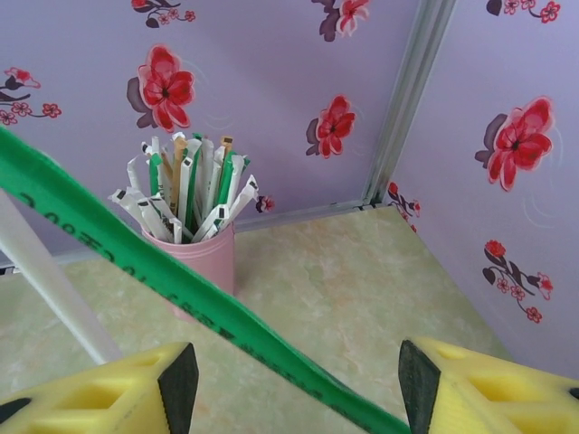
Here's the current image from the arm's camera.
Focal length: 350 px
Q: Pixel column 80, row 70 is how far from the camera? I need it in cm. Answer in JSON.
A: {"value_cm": 42.5}
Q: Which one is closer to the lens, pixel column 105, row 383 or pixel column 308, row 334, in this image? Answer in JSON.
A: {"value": "pixel column 105, row 383"}
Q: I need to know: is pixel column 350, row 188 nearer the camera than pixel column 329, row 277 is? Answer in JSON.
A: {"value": false}
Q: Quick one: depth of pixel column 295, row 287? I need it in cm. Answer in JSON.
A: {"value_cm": 53.6}
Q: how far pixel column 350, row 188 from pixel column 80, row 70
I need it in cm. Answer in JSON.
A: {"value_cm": 49.7}
